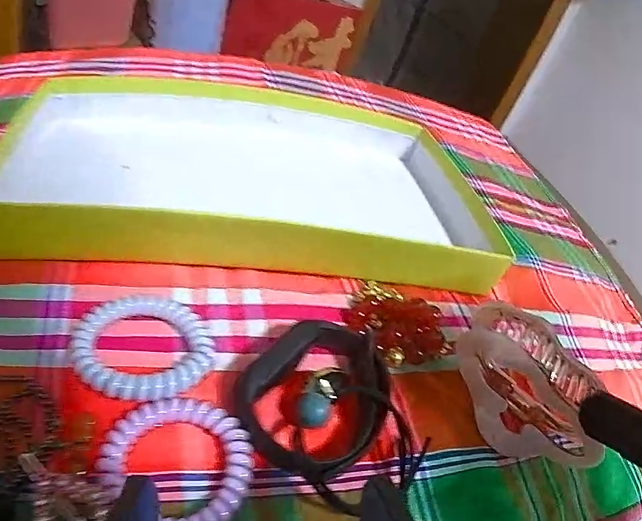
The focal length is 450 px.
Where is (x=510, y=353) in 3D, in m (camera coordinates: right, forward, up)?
(0.081, 0.177, -0.035)

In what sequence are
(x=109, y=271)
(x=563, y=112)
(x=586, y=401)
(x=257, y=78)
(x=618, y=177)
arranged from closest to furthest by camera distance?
(x=586, y=401), (x=109, y=271), (x=257, y=78), (x=618, y=177), (x=563, y=112)

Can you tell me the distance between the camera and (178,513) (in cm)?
12.4

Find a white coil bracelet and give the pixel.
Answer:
(139, 348)

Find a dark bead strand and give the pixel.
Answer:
(3,433)

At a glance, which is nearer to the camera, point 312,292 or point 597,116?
point 312,292

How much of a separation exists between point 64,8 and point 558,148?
1.884m

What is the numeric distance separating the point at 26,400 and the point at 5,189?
120mm

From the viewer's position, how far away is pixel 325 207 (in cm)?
27.0

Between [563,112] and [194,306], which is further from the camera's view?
[563,112]

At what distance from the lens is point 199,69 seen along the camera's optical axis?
1.270ft

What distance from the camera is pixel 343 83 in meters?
0.462

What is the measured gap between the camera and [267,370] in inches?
6.25

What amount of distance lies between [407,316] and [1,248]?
18.5cm

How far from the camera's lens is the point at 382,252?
8.57 inches

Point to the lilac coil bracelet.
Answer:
(176, 466)

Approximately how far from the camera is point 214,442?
146mm

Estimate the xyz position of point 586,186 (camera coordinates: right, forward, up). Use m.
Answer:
(1.137, 1.697, 0.379)

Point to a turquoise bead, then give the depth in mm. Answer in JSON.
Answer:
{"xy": [315, 411], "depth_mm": 156}

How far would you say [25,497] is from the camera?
10.3cm

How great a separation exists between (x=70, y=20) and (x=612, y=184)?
1881 millimetres
